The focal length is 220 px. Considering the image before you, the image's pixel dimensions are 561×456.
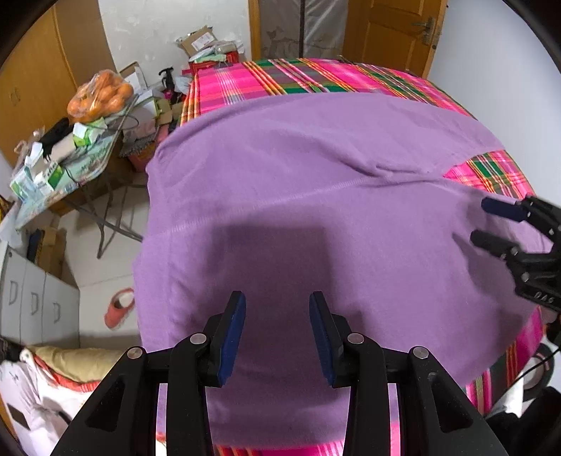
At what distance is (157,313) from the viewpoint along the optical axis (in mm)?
130

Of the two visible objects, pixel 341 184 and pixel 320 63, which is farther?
pixel 320 63

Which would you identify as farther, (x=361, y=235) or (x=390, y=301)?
(x=361, y=235)

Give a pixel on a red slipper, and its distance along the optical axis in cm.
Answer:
(120,307), 75.3 cm

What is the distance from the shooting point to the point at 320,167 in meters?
0.205

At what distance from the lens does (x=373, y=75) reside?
1.372 ft

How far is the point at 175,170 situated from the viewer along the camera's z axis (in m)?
0.202

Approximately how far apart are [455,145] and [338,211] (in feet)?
0.957

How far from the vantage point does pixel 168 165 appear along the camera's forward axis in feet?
0.682

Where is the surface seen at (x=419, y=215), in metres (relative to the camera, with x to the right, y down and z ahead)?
(0.136, -0.014, 0.183)

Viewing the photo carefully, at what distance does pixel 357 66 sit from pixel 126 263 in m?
1.243

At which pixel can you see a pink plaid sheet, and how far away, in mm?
(281, 79), 359 mm

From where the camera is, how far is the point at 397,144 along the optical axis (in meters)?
0.240

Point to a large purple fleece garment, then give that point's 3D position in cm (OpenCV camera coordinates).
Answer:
[309,195], at (2.5, -2.9, 18.8)

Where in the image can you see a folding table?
[69, 167]

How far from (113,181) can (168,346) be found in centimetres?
141.5

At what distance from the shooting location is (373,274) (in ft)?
0.504

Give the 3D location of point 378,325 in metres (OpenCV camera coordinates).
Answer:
(0.071, 0.069, 0.135)

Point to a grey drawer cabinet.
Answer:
(29,298)

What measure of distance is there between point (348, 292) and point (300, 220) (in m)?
0.067

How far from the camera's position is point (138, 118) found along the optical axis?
1048mm

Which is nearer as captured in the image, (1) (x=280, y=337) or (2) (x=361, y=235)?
(1) (x=280, y=337)
